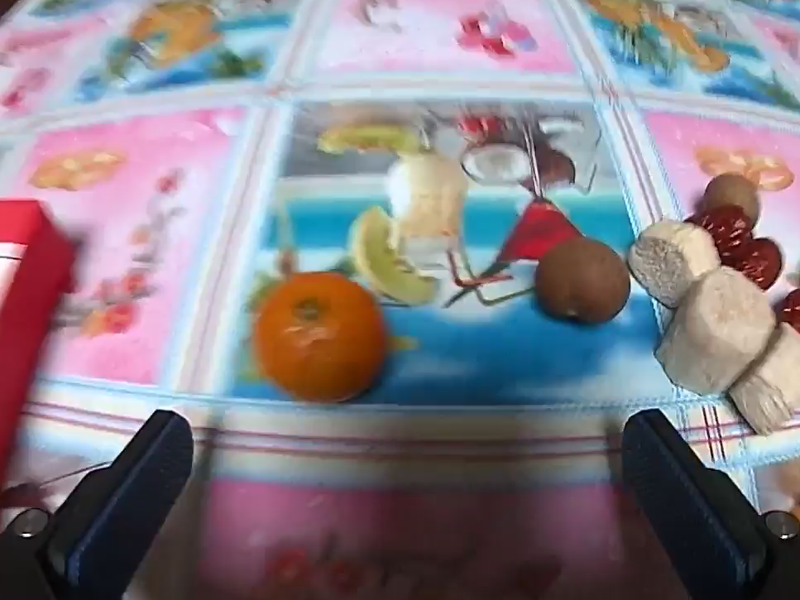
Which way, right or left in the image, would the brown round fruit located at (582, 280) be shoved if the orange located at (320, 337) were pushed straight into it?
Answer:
Right
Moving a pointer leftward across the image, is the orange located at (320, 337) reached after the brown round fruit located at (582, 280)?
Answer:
Yes
